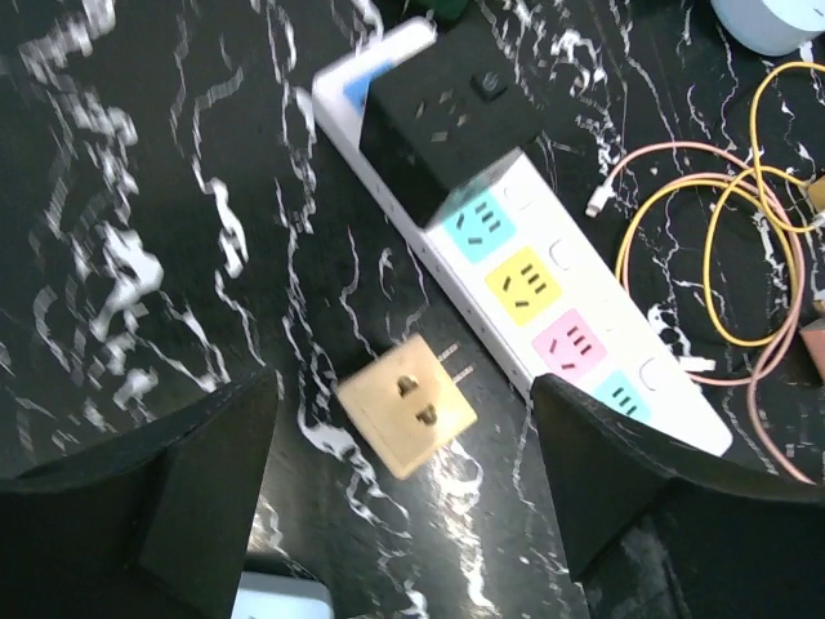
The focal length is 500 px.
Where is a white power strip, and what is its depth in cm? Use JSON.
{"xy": [511, 258], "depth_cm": 27.2}
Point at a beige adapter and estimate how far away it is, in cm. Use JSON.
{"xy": [402, 400], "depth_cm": 21.6}
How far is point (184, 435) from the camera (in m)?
0.09
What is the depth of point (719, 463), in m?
0.08
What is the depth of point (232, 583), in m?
0.11
